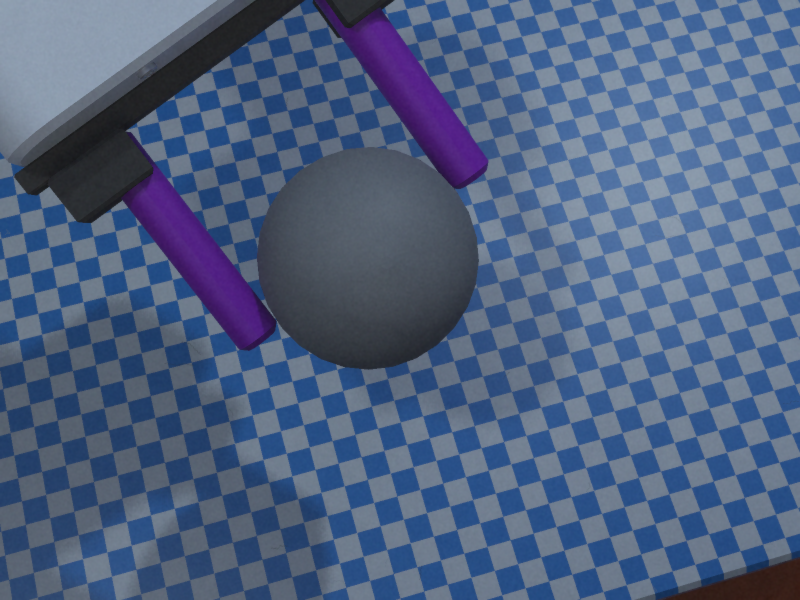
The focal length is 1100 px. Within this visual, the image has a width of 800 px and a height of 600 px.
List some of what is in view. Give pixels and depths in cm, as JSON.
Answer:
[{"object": "ball", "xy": [367, 258], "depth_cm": 25.5}]

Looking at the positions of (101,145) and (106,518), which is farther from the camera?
(106,518)

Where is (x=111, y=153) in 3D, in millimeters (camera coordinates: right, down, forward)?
(-68, -35, 260)

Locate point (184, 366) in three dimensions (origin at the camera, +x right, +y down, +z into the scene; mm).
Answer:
(-77, 24, 394)

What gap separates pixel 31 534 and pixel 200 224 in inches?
6.26

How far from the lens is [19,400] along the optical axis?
389 mm

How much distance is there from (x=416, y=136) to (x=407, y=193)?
0.086 feet

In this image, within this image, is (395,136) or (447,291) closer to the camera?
(447,291)

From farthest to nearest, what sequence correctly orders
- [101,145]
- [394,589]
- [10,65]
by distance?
[394,589], [101,145], [10,65]

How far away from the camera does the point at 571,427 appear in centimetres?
38.9

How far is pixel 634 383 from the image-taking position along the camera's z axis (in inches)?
15.56

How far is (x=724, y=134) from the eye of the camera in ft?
1.42

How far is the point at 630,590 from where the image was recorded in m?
0.37

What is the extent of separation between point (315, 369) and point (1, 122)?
0.17 meters

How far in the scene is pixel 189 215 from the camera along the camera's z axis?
0.27 meters

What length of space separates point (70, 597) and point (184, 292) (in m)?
0.11

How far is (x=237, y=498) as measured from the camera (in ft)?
1.24

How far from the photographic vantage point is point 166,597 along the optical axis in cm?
36.6
